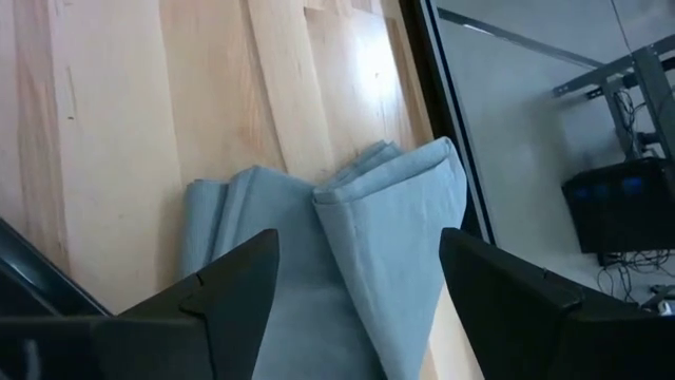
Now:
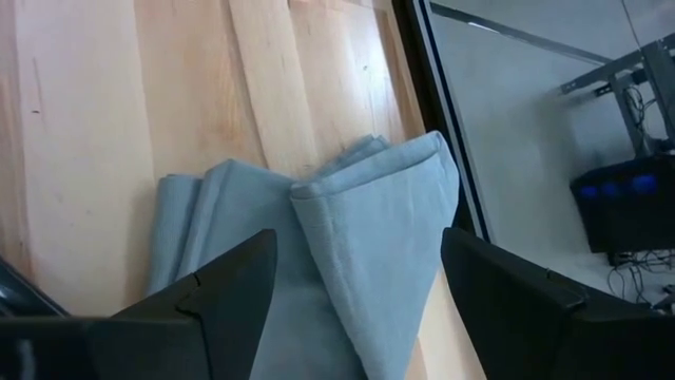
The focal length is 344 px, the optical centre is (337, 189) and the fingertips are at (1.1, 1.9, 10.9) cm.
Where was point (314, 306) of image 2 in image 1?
[335, 306]
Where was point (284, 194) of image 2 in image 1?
[307, 199]
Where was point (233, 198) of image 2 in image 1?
[259, 204]
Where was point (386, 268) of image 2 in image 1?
[403, 271]
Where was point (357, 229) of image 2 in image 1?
[376, 233]
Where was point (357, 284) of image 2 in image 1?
[377, 286]
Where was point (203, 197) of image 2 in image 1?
[229, 202]
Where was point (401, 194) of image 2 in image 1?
[415, 199]
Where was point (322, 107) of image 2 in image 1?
[336, 113]
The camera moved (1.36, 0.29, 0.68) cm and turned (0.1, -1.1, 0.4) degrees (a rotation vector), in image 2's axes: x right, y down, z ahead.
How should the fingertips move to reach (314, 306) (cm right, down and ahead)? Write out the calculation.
Same point in image 1: (335, 306)
Lens distortion: small
Corrected for the turn = (335, 306) rotated by (-0.1, 1.1, -0.4) degrees = (342, 307)
Shift in x = 342 - 314 = 28 px
Pixels from centre = 342 - 337 = 5 px
Depth = (focal length × move right - pixels from centre × move ahead) / shift = (344 × 1.36 - 5 × 0.68) / 28 = (467.84 - 3.4) / 28 = 464.44 / 28 = 16.6 cm
Right of the camera = (x - centre x) × depth / focal length = (314 - 337) × 16.6 / 344 = -1.1 cm
Down from the camera = (y - centre y) × depth / focal length = (306 - 189) × 16.6 / 344 = 5.6 cm
From the fingertips = (right, down, depth) - fingertips = (-1.1, 5.6, 16.6) - (1.1, 1.9, 10.9) = (-2.2, 3.7, 5.7) cm
Would closing now pinch that exact spot? no
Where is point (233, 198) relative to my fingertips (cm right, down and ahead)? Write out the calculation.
Same point in image 1: (259, 204)
Lens distortion: small
Corrected for the turn = (259, 204) rotated by (-0.1, 1.1, -0.4) degrees = (266, 205)
Shift in x = 266 - 233 = 33 px
Pixels from centre = 266 - 337 = -71 px
Depth = (focal length × move right - pixels from centre × move ahead) / shift = (344 × 1.36 - (-71) × 0.68) / 33 = (467.84 - (-48.28)) / 33 = 516.12 / 33 = 15.6 cm
Right of the camera = (x - centre x) × depth / focal length = (233 - 337) × 15.6 / 344 = -4.7 cm
Down from the camera = (y - centre y) × depth / focal length = (198 - 189) × 15.6 / 344 = 0.4 cm
From the fingertips = (right, down, depth) - fingertips = (-4.7, 0.4, 15.6) - (1.1, 1.9, 10.9) = (-5.8, -1.5, 4.7) cm
Would closing now pinch that exact spot? no
